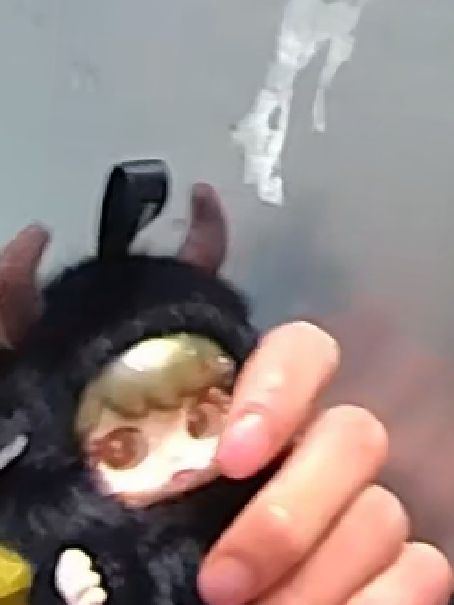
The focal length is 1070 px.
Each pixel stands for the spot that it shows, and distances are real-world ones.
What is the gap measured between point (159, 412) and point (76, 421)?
0.76 inches

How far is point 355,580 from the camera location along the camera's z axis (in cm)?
25.2

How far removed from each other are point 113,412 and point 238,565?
4.5 centimetres

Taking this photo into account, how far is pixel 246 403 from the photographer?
0.828 ft

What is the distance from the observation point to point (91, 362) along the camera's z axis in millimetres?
247

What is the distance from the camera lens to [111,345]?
247 millimetres

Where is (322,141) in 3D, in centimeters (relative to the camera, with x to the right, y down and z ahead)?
(3.0, -5.0, 33.4)

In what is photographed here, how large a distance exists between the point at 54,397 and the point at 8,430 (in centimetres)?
1.3

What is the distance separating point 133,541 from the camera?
250 millimetres

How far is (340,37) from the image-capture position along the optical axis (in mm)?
331

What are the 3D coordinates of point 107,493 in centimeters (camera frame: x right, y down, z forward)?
(-2.7, 4.4, 25.4)

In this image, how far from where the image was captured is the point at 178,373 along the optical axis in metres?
0.257

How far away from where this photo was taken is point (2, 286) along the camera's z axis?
239mm

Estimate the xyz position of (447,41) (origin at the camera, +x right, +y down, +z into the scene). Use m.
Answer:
(0.067, -0.080, 0.321)

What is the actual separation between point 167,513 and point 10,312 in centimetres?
6.1

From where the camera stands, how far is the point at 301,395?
25.7 centimetres

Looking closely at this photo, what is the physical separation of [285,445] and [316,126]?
120mm
